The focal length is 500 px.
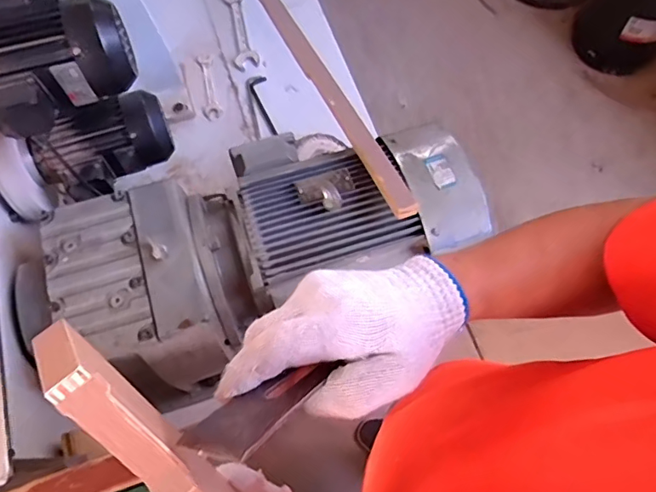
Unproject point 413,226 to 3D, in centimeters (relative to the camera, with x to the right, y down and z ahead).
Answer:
(12.4, -2.8, 72.0)

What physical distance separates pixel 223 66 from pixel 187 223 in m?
0.679

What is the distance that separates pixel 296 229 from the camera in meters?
0.712

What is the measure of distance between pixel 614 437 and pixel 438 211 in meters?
0.506

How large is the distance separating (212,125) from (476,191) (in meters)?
0.677

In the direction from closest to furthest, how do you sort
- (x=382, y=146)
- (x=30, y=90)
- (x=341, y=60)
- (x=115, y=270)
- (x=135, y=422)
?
(x=135, y=422) < (x=30, y=90) < (x=115, y=270) < (x=382, y=146) < (x=341, y=60)

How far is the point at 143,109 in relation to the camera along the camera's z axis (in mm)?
799

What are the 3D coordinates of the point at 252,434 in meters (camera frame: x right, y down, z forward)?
(-0.038, 0.094, 0.248)

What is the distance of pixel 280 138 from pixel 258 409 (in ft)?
2.130

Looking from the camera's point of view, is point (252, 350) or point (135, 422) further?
point (252, 350)

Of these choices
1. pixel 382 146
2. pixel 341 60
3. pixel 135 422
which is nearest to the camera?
pixel 135 422

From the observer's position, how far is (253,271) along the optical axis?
69.5cm

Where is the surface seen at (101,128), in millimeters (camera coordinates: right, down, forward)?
(-356, -185, 784)

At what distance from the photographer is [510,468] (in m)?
0.291

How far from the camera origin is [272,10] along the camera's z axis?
3.533 ft

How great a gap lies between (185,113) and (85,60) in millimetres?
563

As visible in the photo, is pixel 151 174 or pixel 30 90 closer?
pixel 30 90

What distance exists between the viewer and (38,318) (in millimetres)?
717

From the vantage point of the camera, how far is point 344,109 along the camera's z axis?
81.1cm

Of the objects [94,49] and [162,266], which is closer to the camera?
[94,49]

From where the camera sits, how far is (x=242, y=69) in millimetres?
1236

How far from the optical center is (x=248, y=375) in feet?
0.948

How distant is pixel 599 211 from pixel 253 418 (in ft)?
1.054
